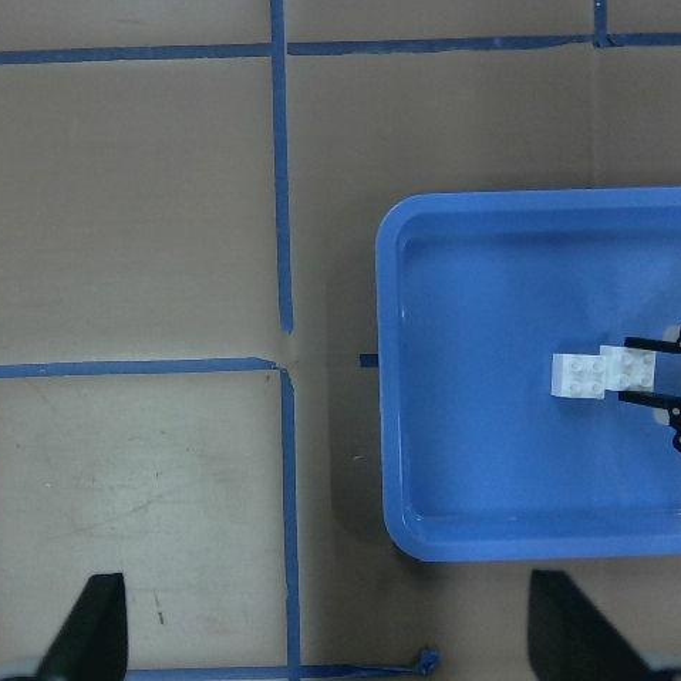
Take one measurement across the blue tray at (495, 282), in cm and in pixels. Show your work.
Actual size ≈ 26.4 cm
Edges: (552, 190), (561, 556)
Size in the image = sqrt((561 - 552)^2 + (556 - 190)^2) = 366 px
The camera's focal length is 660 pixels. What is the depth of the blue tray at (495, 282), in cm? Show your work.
Depth = focal length * actual size / size in the image = 660 * 26.4 / 366 = 47.6 cm
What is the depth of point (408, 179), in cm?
50.5
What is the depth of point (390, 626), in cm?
50.8
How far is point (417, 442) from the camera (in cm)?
50.6
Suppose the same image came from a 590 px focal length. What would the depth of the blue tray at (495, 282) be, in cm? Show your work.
Depth = focal length * actual size / size in the image = 590 * 26.4 / 366 = 42.6 cm
